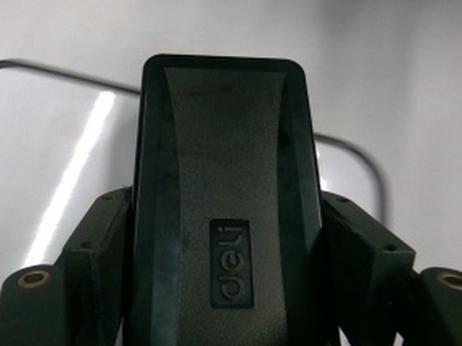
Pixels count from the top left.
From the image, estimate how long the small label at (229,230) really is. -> ~19 mm
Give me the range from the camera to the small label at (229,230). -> ~80 mm
